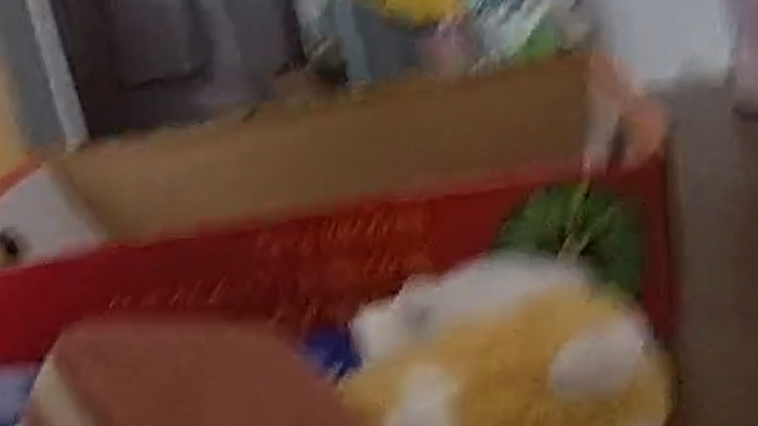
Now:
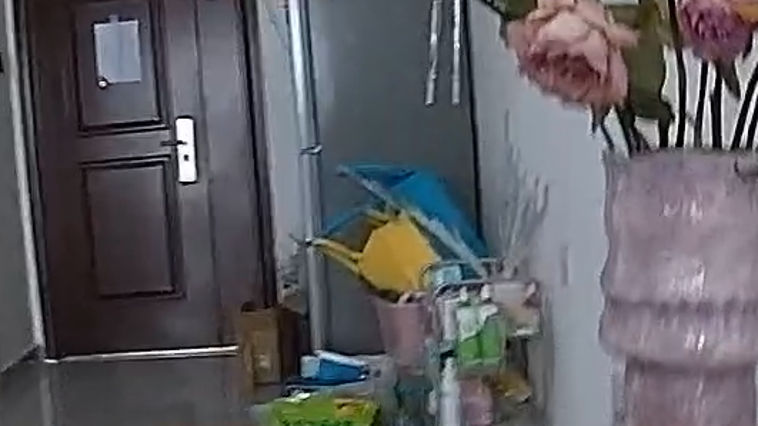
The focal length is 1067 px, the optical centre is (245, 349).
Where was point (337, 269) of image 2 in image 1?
[368, 14]
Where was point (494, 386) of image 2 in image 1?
hidden
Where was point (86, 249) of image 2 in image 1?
[108, 43]
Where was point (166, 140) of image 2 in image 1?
out of view
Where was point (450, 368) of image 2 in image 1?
hidden
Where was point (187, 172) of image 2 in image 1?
out of view
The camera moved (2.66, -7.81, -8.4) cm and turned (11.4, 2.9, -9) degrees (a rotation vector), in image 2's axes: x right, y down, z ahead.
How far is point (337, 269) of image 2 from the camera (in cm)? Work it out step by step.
Same point in image 1: (368, 14)
Lens distortion: too large to triangulate
Depth: about 333.7 cm
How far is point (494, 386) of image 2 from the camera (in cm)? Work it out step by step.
Same point in image 1: hidden, so can't triangulate
Depth: about 232.0 cm
